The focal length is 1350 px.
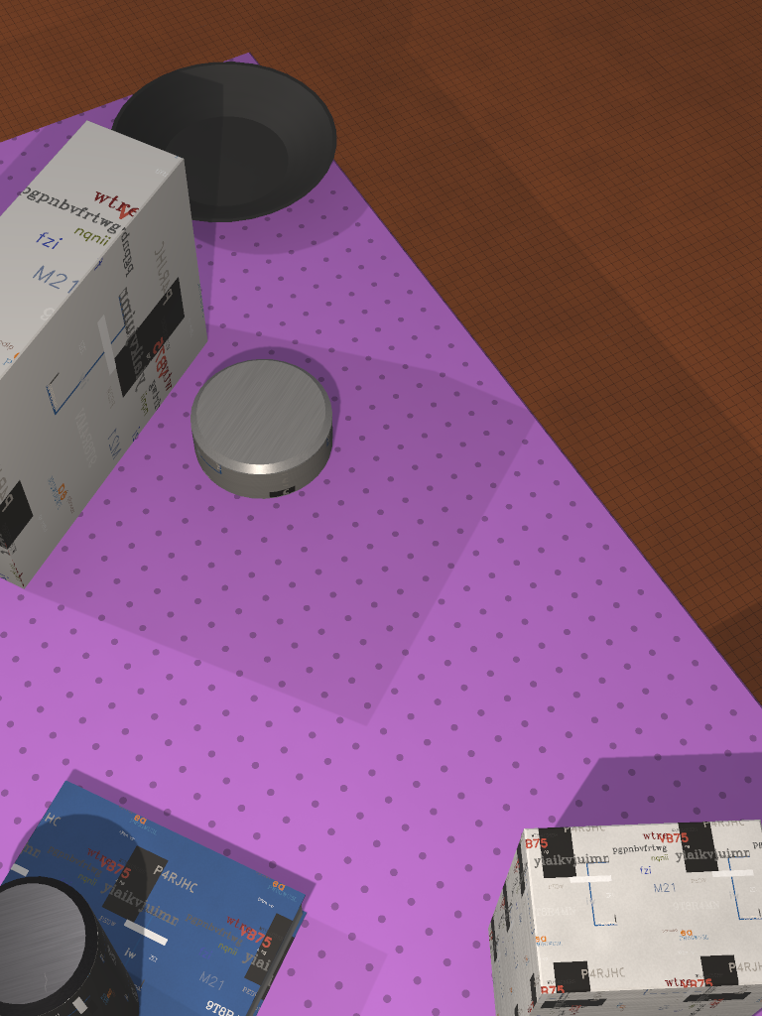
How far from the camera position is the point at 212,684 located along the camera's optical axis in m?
0.752

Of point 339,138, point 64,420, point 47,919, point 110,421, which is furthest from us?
point 339,138

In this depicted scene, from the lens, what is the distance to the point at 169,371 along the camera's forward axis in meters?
0.841

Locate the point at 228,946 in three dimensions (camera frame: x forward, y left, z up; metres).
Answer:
(0.645, 0.073, -0.209)

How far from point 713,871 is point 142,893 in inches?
10.93

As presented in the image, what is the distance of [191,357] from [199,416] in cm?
7.5

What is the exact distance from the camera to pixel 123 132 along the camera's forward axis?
0.948m

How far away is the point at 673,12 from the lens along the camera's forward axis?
6.737 ft

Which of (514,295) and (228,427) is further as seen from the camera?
(514,295)

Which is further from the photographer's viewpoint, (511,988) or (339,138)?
(339,138)

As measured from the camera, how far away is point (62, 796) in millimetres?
682

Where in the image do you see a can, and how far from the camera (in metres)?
(262, 428), 0.801 metres

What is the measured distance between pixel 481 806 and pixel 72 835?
212mm

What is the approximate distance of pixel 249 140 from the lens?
971mm

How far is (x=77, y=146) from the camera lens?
74.4cm

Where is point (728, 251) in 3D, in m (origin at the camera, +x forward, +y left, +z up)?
(1.800, -0.463, 0.342)

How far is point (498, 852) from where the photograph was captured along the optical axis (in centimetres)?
70.6

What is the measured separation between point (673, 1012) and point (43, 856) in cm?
30.8
